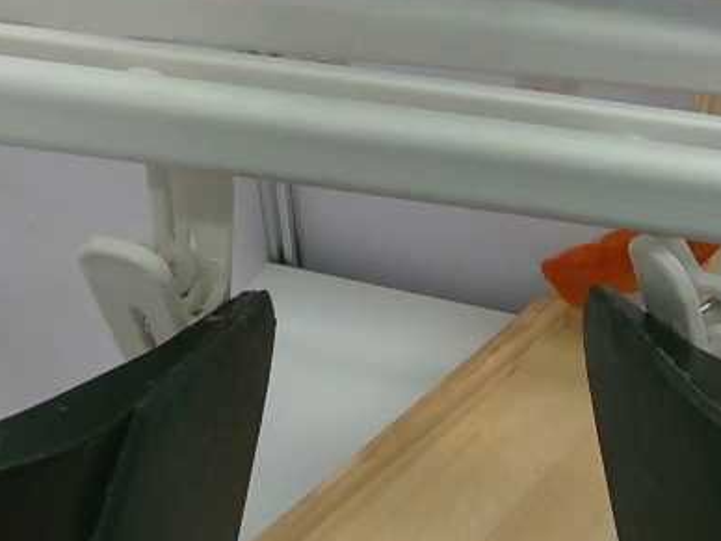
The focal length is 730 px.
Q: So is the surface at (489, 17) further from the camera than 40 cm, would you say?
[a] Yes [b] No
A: [b] No
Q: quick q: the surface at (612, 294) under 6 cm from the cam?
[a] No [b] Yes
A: [a] No
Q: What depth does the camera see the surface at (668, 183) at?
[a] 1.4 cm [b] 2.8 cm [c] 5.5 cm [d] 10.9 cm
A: [d] 10.9 cm
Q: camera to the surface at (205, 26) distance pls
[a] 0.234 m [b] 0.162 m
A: [b] 0.162 m
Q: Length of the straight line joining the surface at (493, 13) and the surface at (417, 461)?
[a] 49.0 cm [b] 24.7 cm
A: [a] 49.0 cm
